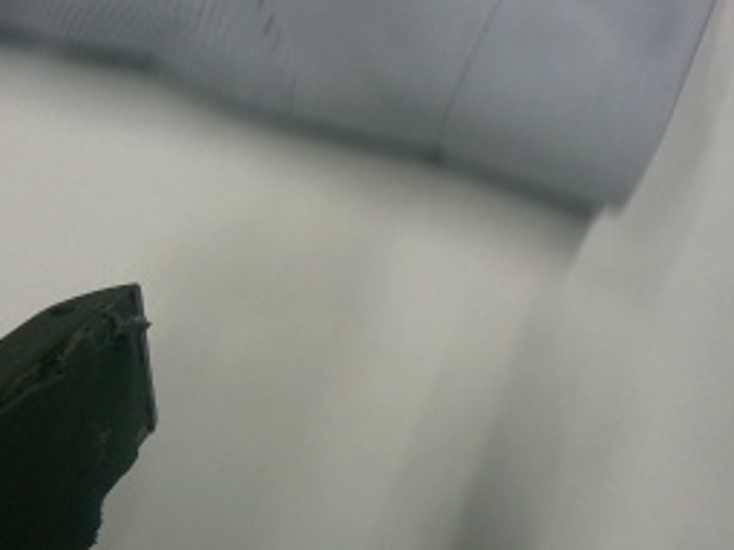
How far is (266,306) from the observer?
187mm

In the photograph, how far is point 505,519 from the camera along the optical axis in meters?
0.157

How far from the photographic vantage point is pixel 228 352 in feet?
0.596

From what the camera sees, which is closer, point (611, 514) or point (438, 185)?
point (611, 514)

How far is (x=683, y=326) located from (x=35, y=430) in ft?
0.544

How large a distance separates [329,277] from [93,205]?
0.082m

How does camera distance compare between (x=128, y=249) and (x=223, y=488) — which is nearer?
(x=223, y=488)

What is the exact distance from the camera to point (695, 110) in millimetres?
207

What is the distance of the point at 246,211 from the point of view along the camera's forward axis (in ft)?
0.661

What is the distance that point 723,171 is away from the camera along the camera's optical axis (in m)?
0.196

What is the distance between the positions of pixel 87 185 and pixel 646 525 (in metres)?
0.196

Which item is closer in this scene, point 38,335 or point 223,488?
point 38,335

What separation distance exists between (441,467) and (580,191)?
0.094 metres

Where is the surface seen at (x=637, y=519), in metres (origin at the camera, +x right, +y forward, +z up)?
(0.069, 0.155, -0.063)

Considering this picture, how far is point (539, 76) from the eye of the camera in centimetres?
19.9

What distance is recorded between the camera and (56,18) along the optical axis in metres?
0.224

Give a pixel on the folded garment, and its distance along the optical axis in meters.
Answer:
[367,41], 0.203 meters

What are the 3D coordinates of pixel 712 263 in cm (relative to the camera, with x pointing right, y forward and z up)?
(10.4, 18.3, 0.4)
